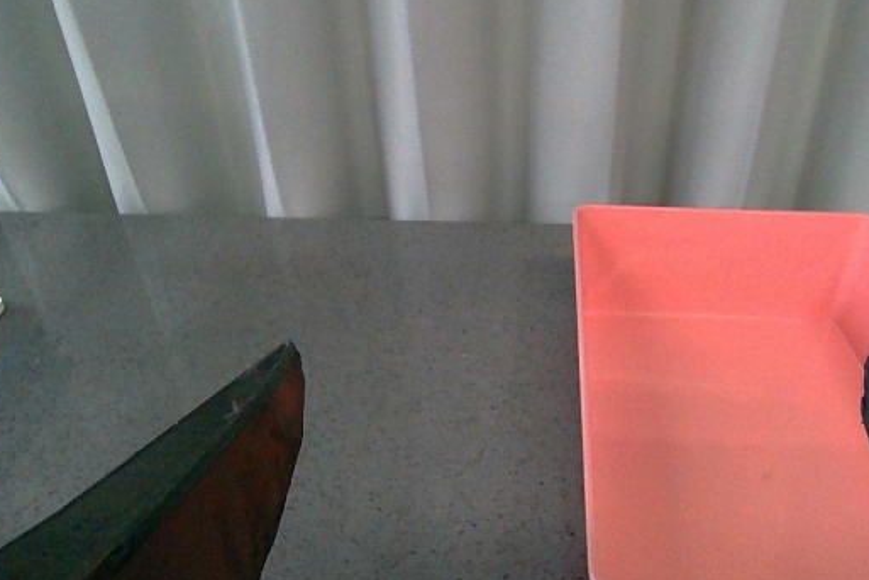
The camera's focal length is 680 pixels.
Q1. Lateral offset direction of the pink bin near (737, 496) relative to the TCP: left or right?
[A] right
[B] left
A1. A

Q2. From the end effector's own viewpoint, up or down to point at the pink bin?
[A] up
[B] down
A2. B

Q3. How far to go forward till I'm level with the pink bin?
[A] 20.6 centimetres
[B] 6.7 centimetres
[C] 11.7 centimetres
[D] 3.8 centimetres
A3. A

